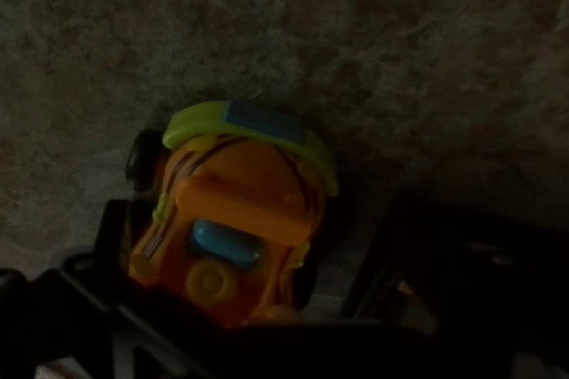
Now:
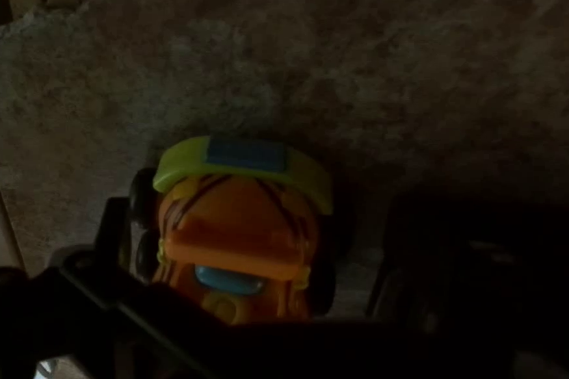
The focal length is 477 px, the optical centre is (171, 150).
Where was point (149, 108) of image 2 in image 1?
[169, 64]
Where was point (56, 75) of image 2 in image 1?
[80, 12]
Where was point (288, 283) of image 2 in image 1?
[286, 255]
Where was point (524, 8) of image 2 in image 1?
[547, 20]
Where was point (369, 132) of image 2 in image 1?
[379, 124]
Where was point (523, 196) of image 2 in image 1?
[505, 212]
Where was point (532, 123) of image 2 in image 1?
[530, 137]
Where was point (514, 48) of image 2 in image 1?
[530, 58]
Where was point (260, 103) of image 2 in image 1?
[282, 76]
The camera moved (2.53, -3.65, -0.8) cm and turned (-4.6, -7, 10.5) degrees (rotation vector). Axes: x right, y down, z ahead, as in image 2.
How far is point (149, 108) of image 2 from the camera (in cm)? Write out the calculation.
Same point in image 1: (169, 64)
Lens distortion: small
Corrected for the turn = (169, 64) rotated by (4.6, 7, -10.5) degrees = (208, 20)
Shift in y = 20 - 108 = -88 px
Pixels from centre = 20 - 150 = -130 px
Depth = (focal length * move down - pixels from centre * move ahead) / shift = (477 * (-3.65) - (-130) * (-0.8)) / (-88) = (-1741.05 - 104) / (-88) = -1845.05 / (-88) = 21.0 cm
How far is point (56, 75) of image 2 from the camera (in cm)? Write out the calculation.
Same point in image 1: (80, 12)
Lens distortion: small
Corrected for the turn = (80, 12) rotated by (4.6, 7, -10.5) degrees = (110, -13)
Shift in y = -13 - 75 = -88 px
Pixels from centre = -13 - 150 = -163 px
Depth = (focal length * move down - pixels from centre * move ahead) / shift = (477 * (-3.65) - (-163) * (-0.8)) / (-88) = (-1741.05 - 130.4) / (-88) = -1871.45 / (-88) = 21.3 cm
